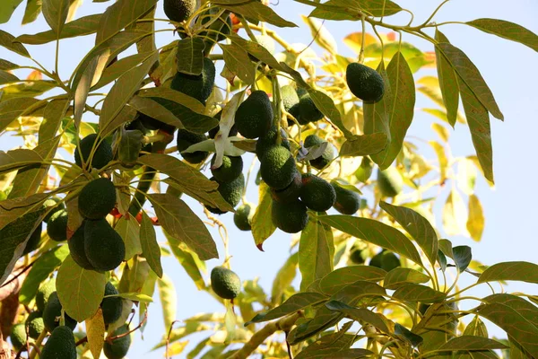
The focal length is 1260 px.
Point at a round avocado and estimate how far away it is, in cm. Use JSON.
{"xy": [225, 283], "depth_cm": 261.0}
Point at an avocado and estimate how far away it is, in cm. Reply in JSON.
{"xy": [103, 245], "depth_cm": 199.6}
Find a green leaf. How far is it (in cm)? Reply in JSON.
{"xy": [374, 234], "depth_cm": 220.5}
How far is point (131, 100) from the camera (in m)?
2.048
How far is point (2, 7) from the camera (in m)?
2.364
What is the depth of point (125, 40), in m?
2.150
